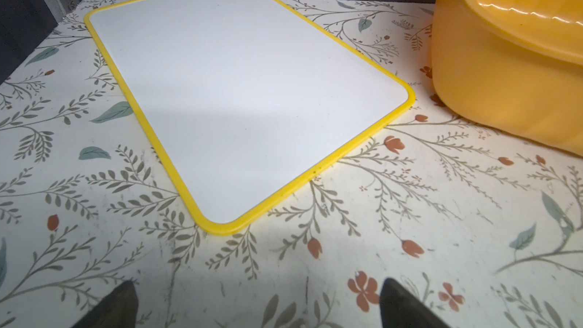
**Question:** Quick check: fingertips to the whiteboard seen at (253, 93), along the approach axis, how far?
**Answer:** 5.9 in along the approach axis.

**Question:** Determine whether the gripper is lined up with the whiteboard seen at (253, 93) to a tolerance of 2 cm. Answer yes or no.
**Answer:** no

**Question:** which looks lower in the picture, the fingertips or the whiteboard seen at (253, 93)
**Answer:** The fingertips are lower in the picture.

